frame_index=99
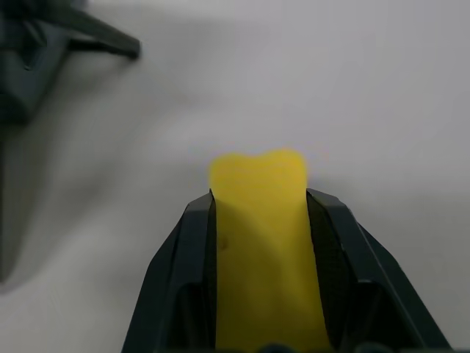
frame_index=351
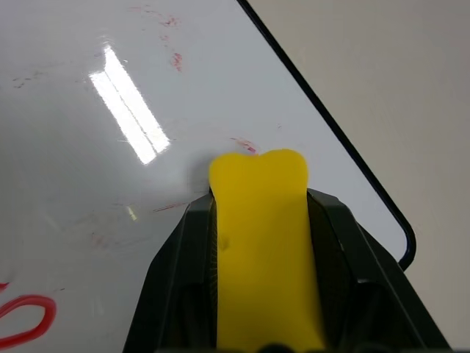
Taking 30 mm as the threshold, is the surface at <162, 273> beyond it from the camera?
yes
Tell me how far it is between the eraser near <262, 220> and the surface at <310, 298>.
25 mm or so.
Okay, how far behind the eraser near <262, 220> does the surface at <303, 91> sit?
Roughly 33 mm.
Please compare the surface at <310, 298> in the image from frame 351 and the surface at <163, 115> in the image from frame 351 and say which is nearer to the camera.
The surface at <310, 298> in the image from frame 351, by the look of it.
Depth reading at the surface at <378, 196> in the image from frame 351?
The depth is 115 mm.
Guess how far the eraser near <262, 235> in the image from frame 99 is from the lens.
It's 87 mm away.
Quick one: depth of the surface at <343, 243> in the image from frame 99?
Its depth is about 66 mm.
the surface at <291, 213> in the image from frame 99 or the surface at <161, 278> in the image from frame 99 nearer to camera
The surface at <161, 278> in the image from frame 99 is nearer.
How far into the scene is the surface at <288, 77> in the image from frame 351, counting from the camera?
Around 122 mm.
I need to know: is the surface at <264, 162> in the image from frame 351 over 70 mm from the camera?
yes
